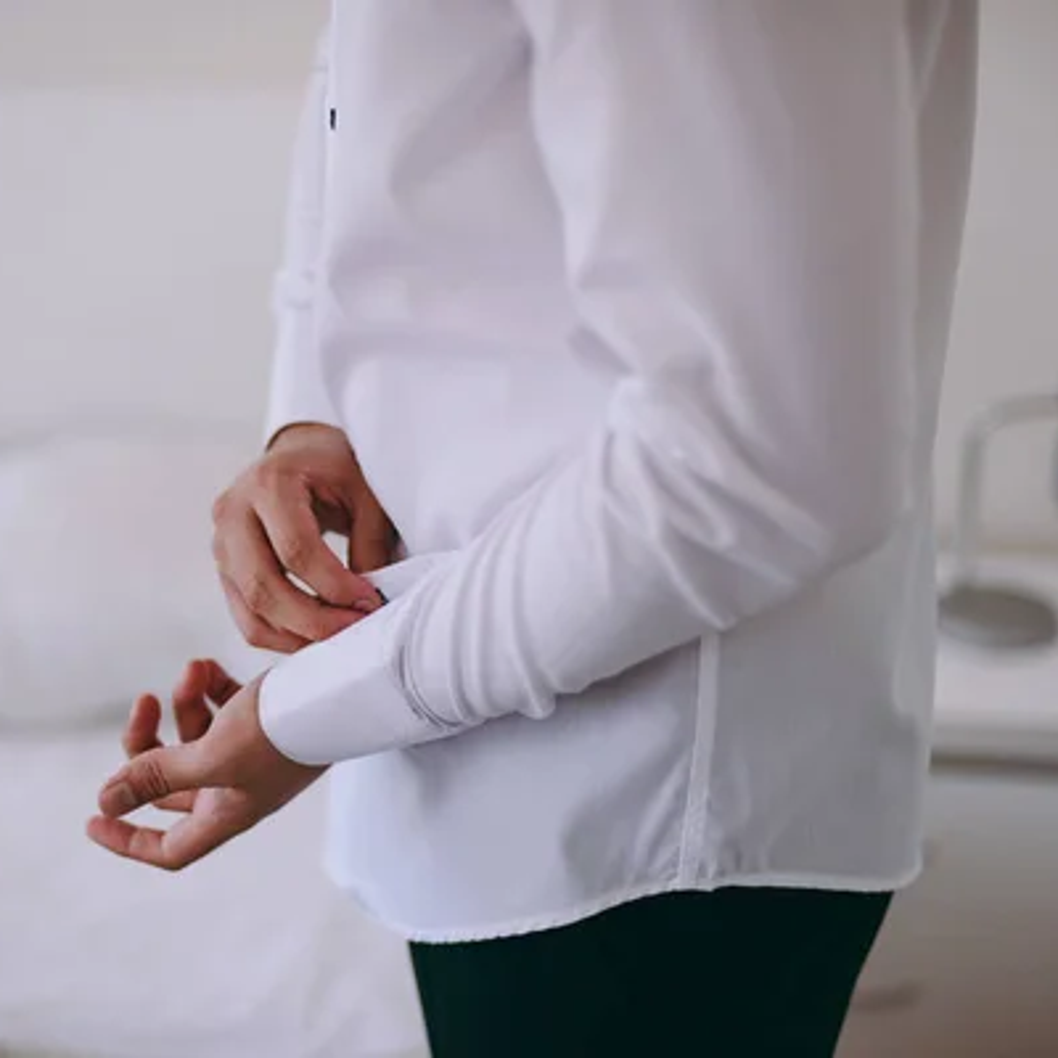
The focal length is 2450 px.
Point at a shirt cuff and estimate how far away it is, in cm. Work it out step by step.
Pixel: (347, 689)
Edge pixels: (294, 760), (443, 556)
Size in pixels = √((443 − 294)² + (760 − 556)²) = 253 px
Real size ≈ 14.1 cm
Distance = focal length × real size ÷ size in pixels = 2450 × 14.1 ÷ 253 = 136.5 cm
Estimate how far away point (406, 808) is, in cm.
144.9
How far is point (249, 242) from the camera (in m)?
2.698
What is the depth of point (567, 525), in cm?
126.2
